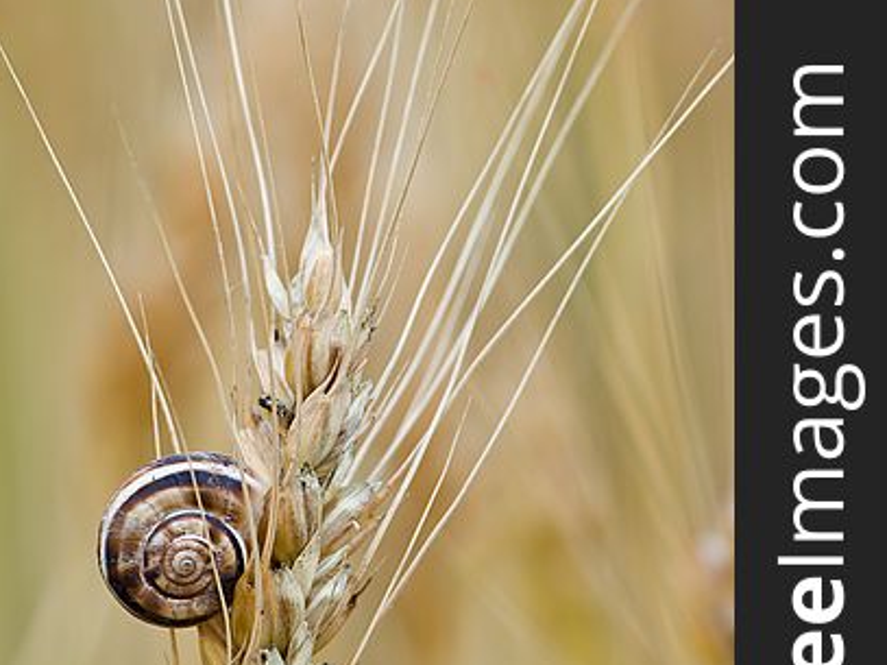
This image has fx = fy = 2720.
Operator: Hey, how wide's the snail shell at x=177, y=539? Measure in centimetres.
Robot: 1.8 cm wide.
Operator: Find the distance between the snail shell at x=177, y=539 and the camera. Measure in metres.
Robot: Estimated at 0.273 m.
